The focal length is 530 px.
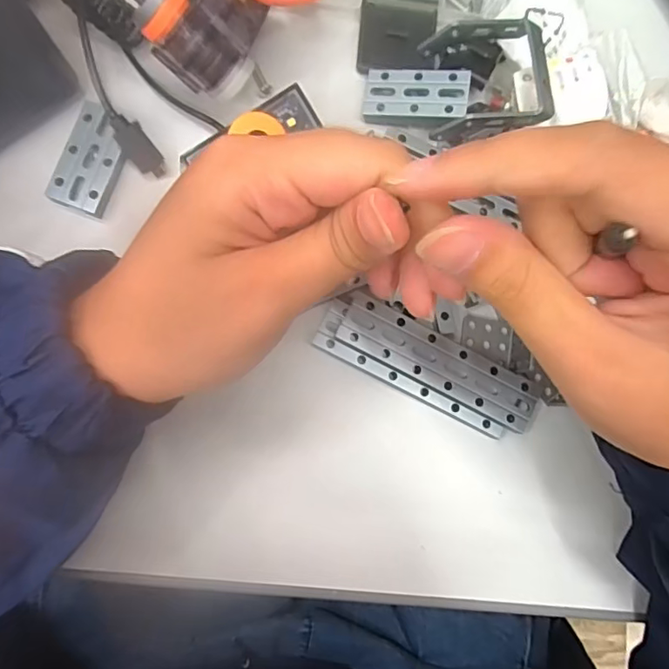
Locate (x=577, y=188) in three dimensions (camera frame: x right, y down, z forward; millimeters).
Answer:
(52, -31, 112)

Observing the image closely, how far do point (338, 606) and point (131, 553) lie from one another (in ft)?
0.71

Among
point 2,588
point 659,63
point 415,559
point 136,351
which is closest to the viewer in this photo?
point 136,351

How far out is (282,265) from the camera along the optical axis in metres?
0.14

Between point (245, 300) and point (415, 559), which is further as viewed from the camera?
point (415, 559)

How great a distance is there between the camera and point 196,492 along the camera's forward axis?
23.0 centimetres

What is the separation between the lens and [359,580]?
0.23 meters

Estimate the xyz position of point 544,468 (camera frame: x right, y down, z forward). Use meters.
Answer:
(0.099, 0.063, 0.248)

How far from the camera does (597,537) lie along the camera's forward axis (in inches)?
9.76

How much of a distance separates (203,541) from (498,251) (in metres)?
0.17

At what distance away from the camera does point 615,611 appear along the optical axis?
24.6 cm

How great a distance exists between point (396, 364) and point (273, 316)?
10.3cm

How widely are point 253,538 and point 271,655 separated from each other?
186 millimetres

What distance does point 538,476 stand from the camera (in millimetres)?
248

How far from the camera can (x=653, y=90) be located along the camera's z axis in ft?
0.90

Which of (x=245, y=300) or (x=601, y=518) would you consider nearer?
(x=245, y=300)

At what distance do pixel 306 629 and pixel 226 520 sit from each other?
0.578 feet

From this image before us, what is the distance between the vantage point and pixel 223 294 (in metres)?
0.14

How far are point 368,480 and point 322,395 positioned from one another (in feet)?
0.14

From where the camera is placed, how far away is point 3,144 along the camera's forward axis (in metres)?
0.23

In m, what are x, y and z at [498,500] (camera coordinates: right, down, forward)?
(0.076, 0.077, 0.245)

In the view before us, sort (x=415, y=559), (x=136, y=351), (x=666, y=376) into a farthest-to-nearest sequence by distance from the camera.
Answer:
(x=415, y=559)
(x=136, y=351)
(x=666, y=376)
